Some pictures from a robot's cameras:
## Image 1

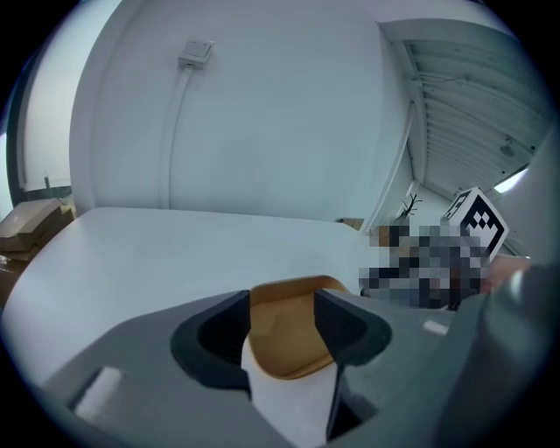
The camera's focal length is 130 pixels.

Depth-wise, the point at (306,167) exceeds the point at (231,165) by 172 mm.
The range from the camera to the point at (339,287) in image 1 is 202 mm.
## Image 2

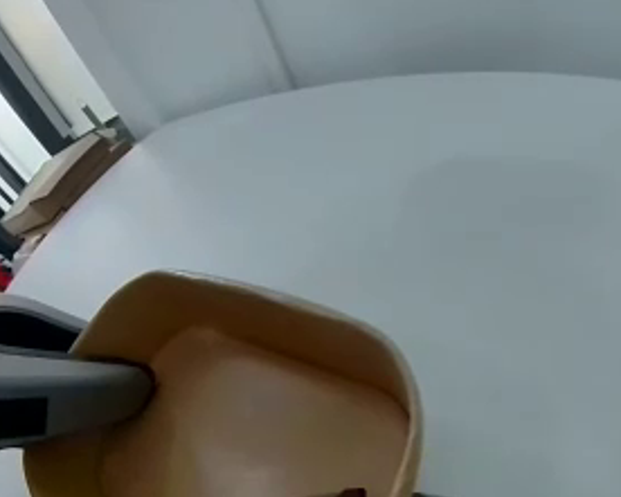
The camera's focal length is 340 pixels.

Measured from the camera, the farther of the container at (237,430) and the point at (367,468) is the container at (237,430).
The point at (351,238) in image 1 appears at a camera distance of 567 mm.
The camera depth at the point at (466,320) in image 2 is 145 mm.
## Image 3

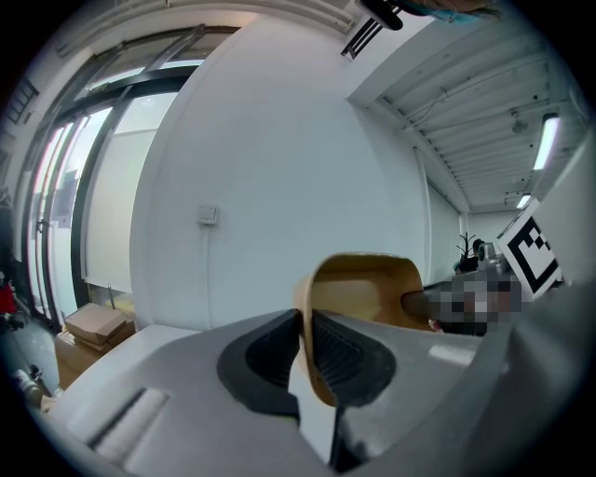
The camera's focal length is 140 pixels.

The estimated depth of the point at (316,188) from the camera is 708 mm.
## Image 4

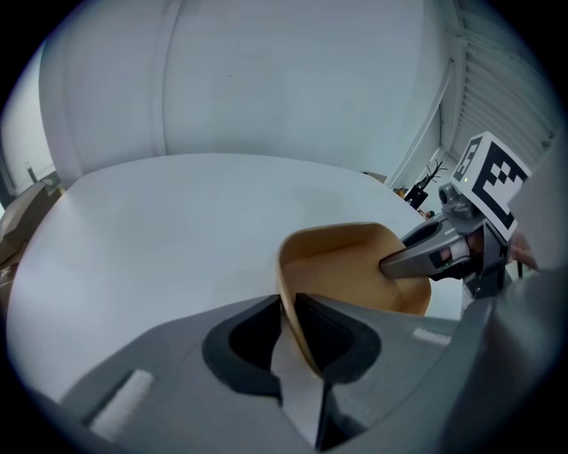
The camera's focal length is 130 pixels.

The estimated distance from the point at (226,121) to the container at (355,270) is 455 mm.
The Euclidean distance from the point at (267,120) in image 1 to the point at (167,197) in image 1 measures 431 mm.
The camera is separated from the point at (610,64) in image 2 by 287 mm.
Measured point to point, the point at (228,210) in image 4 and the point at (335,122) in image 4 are 577 mm apart.
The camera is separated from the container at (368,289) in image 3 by 155 mm.
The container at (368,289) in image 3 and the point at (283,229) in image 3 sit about 522 mm from each other.
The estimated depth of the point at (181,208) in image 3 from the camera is 473 mm.
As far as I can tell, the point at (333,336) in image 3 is 73 mm from the camera.
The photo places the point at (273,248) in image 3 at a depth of 621 mm.
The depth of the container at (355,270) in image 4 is 144 mm.
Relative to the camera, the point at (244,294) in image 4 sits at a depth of 120 mm.
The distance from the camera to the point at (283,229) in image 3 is 640 mm.
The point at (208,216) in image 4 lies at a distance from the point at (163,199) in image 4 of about 86 mm.
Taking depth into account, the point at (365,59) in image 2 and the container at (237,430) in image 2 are 454 mm apart.
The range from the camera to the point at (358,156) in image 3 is 843 mm.
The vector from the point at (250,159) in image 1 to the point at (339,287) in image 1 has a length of 472 mm.
